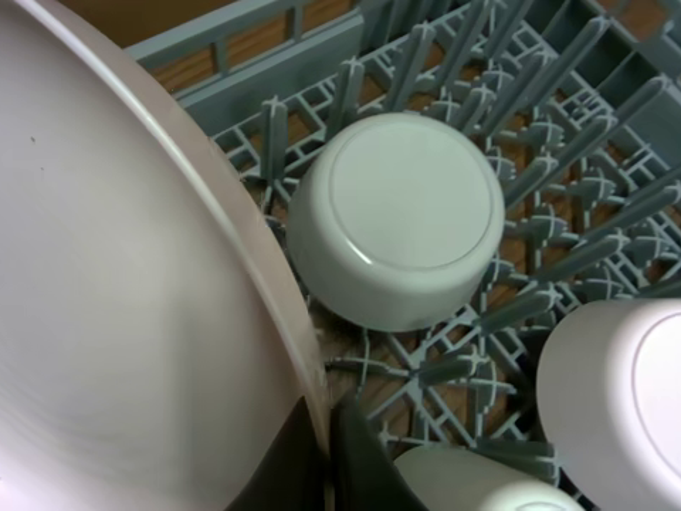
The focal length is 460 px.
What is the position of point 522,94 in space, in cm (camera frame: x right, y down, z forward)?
(11.6, -10.3, 29.6)

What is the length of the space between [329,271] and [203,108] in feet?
0.442

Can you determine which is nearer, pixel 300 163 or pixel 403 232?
pixel 403 232

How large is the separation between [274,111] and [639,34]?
10.81 inches

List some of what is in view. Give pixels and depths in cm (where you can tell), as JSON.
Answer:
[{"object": "light grey bowl", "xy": [397, 217], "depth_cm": 21.9}, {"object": "pale plate", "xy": [48, 256]}, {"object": "white cup", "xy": [473, 488], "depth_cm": 17.4}]

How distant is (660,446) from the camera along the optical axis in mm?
201

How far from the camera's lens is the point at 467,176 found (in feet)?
0.756

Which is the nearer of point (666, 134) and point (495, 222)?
point (495, 222)

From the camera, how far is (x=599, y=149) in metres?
0.351

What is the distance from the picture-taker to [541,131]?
1.100 ft

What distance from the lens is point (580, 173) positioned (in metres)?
0.343

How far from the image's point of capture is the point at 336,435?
7.7 centimetres

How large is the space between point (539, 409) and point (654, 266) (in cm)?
16.3

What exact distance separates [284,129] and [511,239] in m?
0.176

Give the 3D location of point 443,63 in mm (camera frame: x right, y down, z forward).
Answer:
(74, -139, 334)

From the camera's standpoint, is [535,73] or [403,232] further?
[535,73]

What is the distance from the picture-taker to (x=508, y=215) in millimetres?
330

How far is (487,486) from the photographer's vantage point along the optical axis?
0.171 meters
